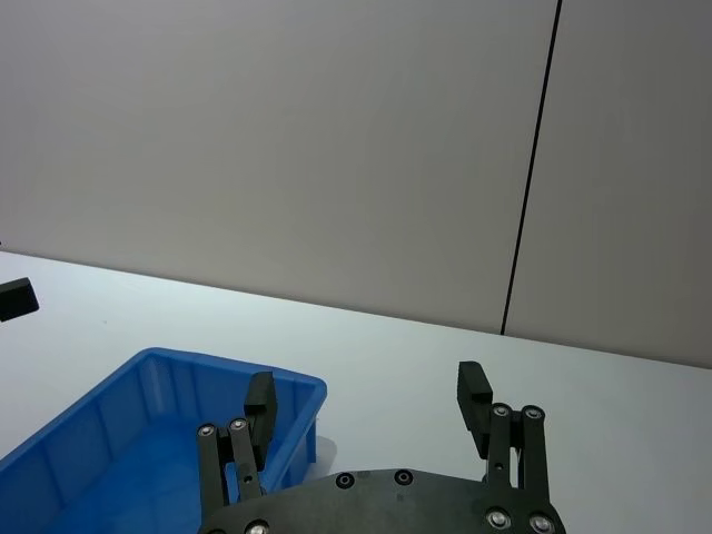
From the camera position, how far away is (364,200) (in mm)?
561

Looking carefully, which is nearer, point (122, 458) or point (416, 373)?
point (122, 458)

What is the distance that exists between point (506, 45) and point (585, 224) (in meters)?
0.213

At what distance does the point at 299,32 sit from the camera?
0.509 metres

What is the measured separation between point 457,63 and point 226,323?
1.379 feet

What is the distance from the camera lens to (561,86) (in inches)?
17.73

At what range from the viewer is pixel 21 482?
0.941 ft

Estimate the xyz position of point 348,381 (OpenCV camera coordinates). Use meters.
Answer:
(-0.006, 0.123, 0.476)

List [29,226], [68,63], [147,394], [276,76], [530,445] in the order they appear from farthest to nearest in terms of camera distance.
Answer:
1. [29,226]
2. [68,63]
3. [276,76]
4. [147,394]
5. [530,445]

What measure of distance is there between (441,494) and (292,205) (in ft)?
1.711

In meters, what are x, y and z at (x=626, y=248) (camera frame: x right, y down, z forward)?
(0.306, -0.021, 0.488)

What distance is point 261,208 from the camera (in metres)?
0.605

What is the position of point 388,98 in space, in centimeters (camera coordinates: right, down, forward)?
(4.0, -19.6, 50.6)

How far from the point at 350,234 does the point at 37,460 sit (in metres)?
0.398

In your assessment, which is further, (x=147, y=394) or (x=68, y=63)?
(x=68, y=63)

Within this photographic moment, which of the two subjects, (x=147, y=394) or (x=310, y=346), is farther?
(x=310, y=346)

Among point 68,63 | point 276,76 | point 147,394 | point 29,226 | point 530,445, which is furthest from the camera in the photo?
point 29,226

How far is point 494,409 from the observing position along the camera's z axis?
14.4 centimetres

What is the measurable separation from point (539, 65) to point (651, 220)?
206mm

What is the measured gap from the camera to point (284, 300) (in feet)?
2.095

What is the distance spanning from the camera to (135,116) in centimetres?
60.0

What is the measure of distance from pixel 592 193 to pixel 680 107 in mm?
108

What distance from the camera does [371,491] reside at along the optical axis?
0.100 m
